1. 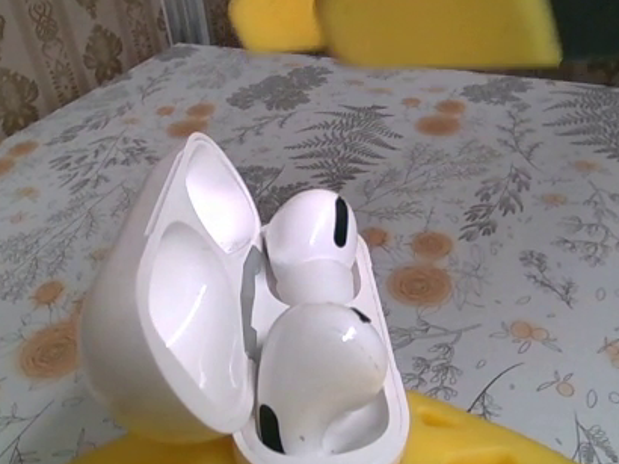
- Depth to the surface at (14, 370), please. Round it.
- 13 inches.
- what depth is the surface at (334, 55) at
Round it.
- 4 inches.
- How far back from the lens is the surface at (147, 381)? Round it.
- 2 inches.
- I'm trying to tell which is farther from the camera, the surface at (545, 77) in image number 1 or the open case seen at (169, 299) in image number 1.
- The surface at (545, 77) in image number 1.
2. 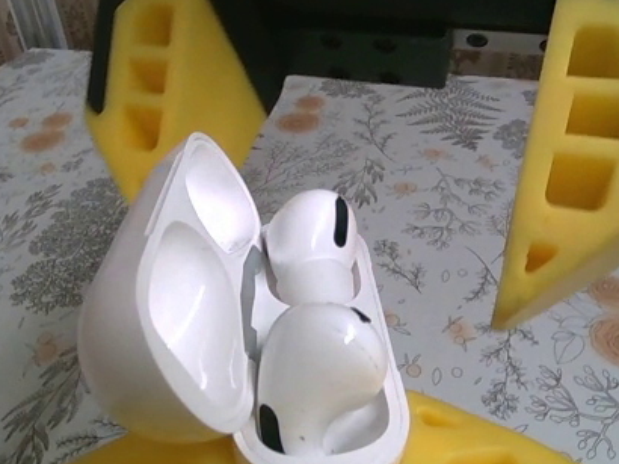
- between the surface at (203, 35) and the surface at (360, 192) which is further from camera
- The surface at (360, 192).
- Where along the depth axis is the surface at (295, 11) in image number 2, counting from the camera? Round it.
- 7 inches.
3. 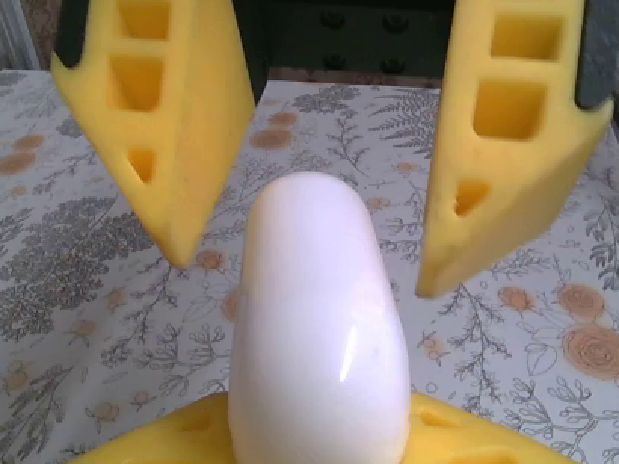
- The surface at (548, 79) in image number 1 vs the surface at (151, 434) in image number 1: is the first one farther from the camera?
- Yep.
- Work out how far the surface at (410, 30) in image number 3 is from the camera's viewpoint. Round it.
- 6 inches.
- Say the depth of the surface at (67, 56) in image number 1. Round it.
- 26 inches.
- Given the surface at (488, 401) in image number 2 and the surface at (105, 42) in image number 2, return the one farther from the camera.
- The surface at (488, 401) in image number 2.
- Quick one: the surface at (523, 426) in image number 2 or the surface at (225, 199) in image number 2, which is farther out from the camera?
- The surface at (523, 426) in image number 2.
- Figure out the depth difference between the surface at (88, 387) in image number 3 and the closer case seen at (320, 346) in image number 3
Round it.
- 10 inches.
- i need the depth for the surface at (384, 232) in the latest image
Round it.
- 17 inches.
